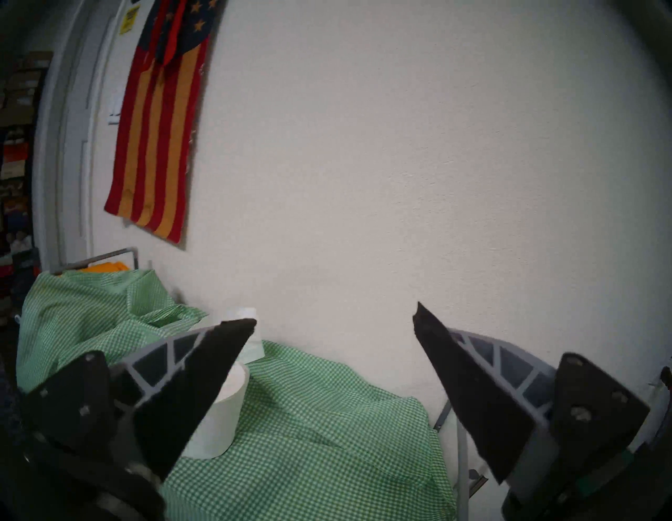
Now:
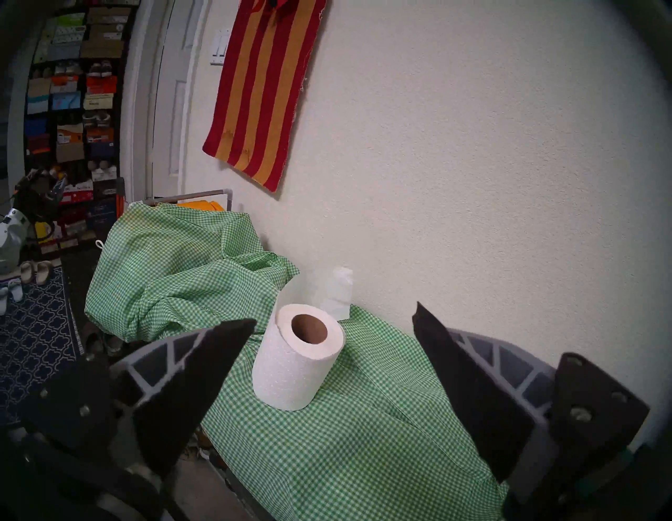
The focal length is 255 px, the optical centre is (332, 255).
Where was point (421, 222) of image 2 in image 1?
[317, 250]
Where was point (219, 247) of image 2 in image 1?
[125, 308]
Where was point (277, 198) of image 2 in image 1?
[183, 248]
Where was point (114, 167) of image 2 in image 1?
[29, 237]
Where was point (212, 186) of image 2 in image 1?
[117, 246]
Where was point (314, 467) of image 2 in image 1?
[239, 506]
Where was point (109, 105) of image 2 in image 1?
[22, 173]
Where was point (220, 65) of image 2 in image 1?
[116, 124]
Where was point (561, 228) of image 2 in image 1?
[435, 233]
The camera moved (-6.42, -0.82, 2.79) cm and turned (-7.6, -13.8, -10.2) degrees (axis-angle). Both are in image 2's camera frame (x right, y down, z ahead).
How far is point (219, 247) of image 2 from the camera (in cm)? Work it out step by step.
Match in image 1: (125, 308)
Lens distortion: too large to triangulate
Estimated depth ≈ 55.7 cm
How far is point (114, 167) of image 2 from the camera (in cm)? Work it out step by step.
Match in image 1: (29, 237)
Lens distortion: too large to triangulate
Estimated depth ≈ 164.6 cm
